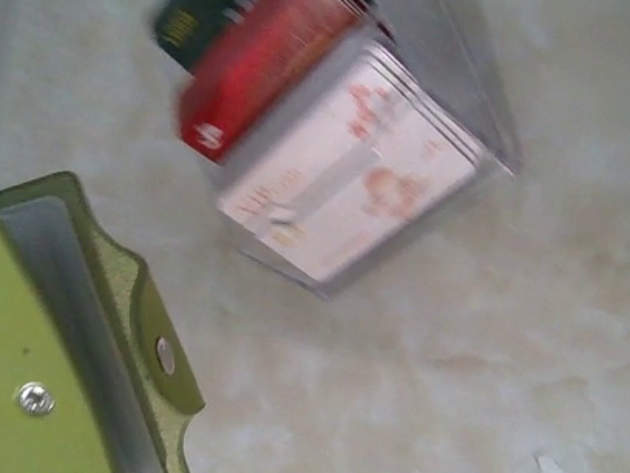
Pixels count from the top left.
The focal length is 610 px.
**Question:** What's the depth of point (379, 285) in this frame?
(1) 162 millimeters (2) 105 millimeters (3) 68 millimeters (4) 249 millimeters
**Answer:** 4

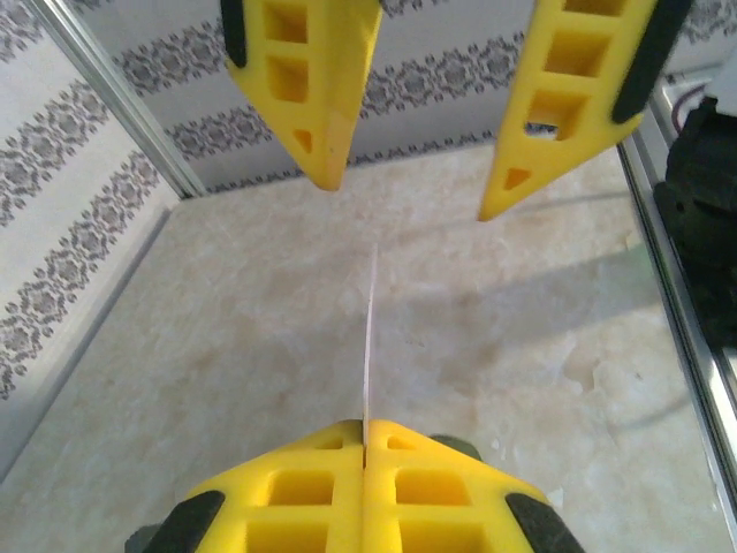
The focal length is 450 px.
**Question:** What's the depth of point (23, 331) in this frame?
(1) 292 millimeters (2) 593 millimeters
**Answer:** 2

